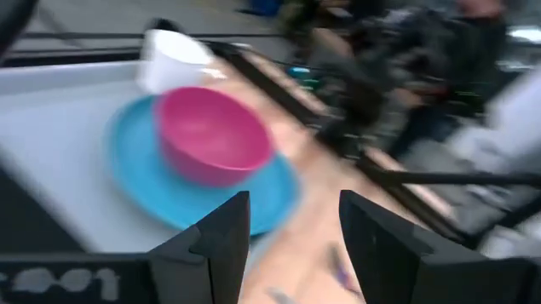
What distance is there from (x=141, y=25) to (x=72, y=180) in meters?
2.797

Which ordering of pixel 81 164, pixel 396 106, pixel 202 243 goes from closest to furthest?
pixel 202 243
pixel 81 164
pixel 396 106

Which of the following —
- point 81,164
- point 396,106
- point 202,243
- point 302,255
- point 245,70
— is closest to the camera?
point 202,243

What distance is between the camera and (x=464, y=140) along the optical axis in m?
2.792

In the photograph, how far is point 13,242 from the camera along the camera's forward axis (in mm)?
219

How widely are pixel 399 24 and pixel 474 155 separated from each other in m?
3.019

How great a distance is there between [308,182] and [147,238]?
30.4cm

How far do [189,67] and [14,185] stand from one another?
249 millimetres

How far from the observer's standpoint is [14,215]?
23.2 centimetres

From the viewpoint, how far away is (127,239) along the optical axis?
27.0 centimetres

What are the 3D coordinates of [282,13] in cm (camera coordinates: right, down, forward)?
(19.5, -226.3, 450.3)

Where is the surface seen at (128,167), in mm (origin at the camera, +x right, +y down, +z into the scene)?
(-166, 18, 323)

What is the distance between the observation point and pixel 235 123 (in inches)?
15.58

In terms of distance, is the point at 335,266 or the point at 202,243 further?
the point at 335,266

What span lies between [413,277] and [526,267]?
27mm

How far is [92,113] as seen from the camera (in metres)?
0.362

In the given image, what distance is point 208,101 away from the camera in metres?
0.382

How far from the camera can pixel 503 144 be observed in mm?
2670

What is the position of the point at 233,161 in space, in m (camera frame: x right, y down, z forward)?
(-0.050, 0.013, 0.376)

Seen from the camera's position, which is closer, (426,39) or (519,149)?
(426,39)

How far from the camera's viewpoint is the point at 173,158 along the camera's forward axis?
296 mm

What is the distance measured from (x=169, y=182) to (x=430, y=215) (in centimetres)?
58.4
